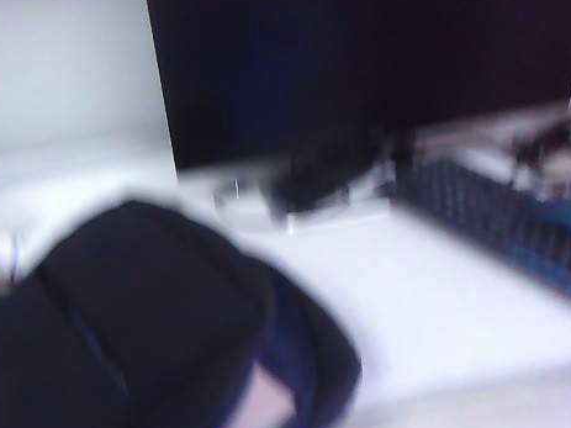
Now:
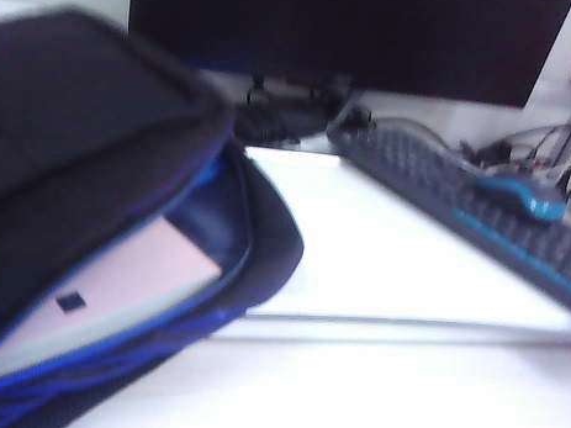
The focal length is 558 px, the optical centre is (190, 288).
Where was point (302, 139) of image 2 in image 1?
[351, 185]
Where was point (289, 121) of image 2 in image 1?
[334, 178]
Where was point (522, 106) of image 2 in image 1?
[565, 99]
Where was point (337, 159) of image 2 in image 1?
[387, 204]
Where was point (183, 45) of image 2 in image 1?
[223, 150]
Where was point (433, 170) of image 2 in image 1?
[483, 202]
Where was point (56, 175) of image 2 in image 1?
[157, 400]
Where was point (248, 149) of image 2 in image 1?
[302, 220]
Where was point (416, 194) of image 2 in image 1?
[468, 234]
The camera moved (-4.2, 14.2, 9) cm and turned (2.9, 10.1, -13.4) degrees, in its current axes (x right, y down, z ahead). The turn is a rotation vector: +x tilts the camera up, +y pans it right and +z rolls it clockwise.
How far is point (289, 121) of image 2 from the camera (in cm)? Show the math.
Same point in image 1: (334, 178)
Lens distortion: small
Corrected for the turn = (334, 178) rotated by (-2.9, -10.1, 13.4) degrees = (250, 234)
Disparity in y = 234 - 121 = 113 px
Pixels from centre = 234 - 288 = -54 px
Depth = (focal length × move down - pixels from centre × move ahead) / disparity = (558 × 14.2 - (-54) × 9) / 113 = (7923.6 - (-486)) / 113 = 8409.6 / 113 = 74.4 cm
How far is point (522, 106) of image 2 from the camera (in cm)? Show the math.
Same point in image 1: (565, 99)
Lens distortion: small
Corrected for the turn = (565, 99) rotated by (-2.9, -10.1, 13.4) degrees = (459, 217)
Disparity in y = 217 - 106 = 111 px
Pixels from centre = 217 - 288 = -71 px
Depth = (focal length × move down - pixels from centre × move ahead) / disparity = (558 × 14.2 - (-71) × 9) / 111 = (7923.6 - (-639)) / 111 = 8562.6 / 111 = 77.1 cm
